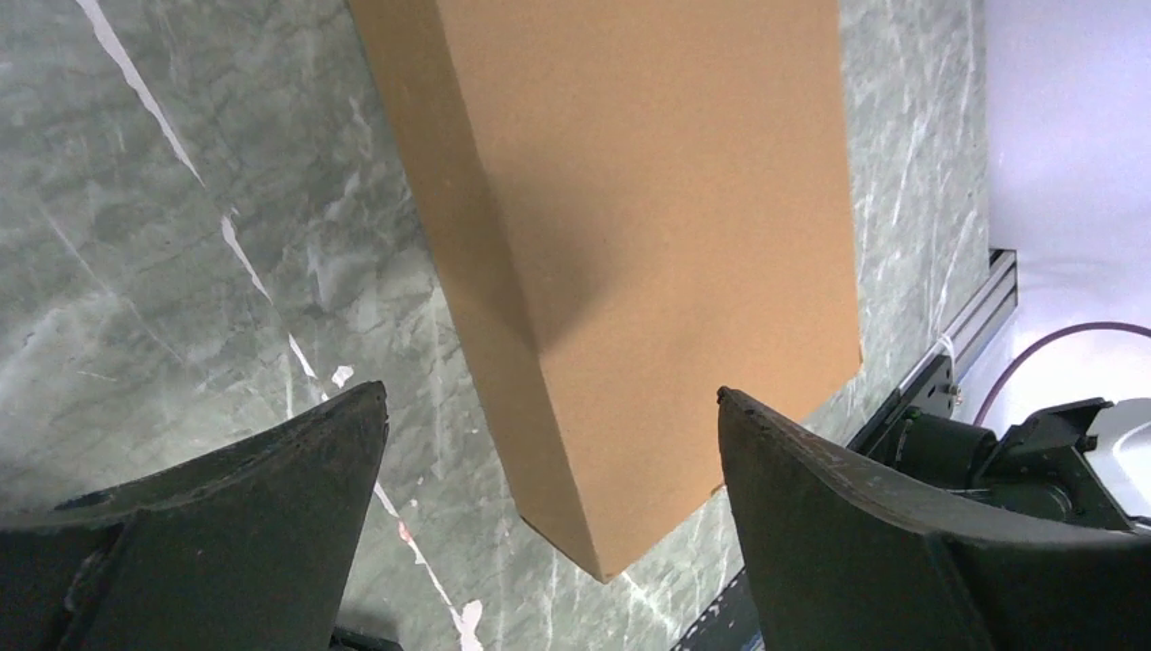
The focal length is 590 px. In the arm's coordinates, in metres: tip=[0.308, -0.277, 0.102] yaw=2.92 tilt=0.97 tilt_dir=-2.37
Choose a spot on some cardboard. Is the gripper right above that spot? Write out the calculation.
Cardboard: pixel (620, 136)
Spot straight below the gripper: (407, 351)
Offset right in the image: about 0.044 m
Offset up in the image: about 0.073 m
Image right, in the arm's axes = (cos(yaw), sin(yaw)) = (cos(2.92), sin(2.92)) = (-0.976, 0.220)
Image up, in the arm's axes = (-sin(yaw), cos(yaw)) = (-0.220, -0.976)
Move = offset right * image right + offset up * image up = 0.044 * (-0.976, 0.220) + 0.073 * (-0.220, -0.976) = (-0.059, -0.062) m
New position = tip + move = (0.308, -0.277) + (-0.059, -0.062) = (0.249, -0.339) m
Length of the move = sqrt((-0.059)^2 + (-0.062)^2) = 0.086 m
Lined up (within 0.02 m)? 0.086 >= 0.02, so no
